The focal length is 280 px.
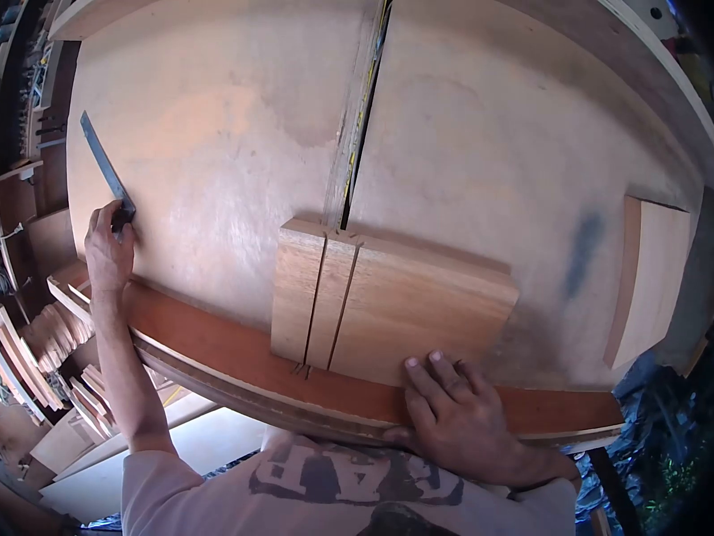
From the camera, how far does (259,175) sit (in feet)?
0.885

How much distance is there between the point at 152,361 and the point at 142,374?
34 millimetres

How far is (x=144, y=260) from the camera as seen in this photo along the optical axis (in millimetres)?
341

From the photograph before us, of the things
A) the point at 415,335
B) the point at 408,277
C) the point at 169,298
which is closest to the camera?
the point at 408,277

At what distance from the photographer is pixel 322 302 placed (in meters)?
0.285

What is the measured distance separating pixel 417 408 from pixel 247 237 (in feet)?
0.868

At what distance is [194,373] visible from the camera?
280mm

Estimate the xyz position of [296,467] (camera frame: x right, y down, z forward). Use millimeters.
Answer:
(-53, 190, 205)

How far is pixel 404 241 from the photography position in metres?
0.279

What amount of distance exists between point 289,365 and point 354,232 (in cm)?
18.3

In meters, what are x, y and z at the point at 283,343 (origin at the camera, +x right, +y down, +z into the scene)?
(-0.087, 0.091, 0.315)

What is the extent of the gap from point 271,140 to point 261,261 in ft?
0.463

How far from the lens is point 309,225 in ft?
0.882

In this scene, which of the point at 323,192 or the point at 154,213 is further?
the point at 154,213

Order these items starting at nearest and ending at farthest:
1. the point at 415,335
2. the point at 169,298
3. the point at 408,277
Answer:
the point at 408,277 < the point at 415,335 < the point at 169,298

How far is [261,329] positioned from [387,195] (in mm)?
247

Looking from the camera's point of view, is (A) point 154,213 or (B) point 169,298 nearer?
(A) point 154,213

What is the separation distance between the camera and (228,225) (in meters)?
0.300

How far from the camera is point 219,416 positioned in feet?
4.875

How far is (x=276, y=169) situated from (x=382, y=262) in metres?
0.145

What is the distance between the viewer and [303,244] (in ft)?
0.844

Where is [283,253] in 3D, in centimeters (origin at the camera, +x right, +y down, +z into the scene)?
(-7.2, -1.5, 26.4)
